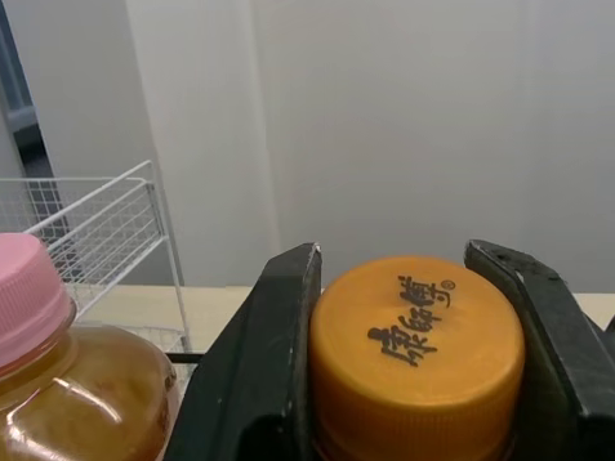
farther target (pixel (521, 325), pixel (125, 428)): pixel (125, 428)
sensor-to-pink-capped bottle at (14, 415) distance (centimeters): 10
direct distance the pink-capped bottle at (14, 415)–pixel (521, 325) (centimeters): 9
distance from pixel (488, 255) to pixel (304, 256) (centimeters): 3
far object pixel (254, 112) vs pixel (415, 417): pixel (254, 112)
pixel (4, 166) range from camera (centimeters): 83
pixel (304, 256) distance from lens (centimeters): 8
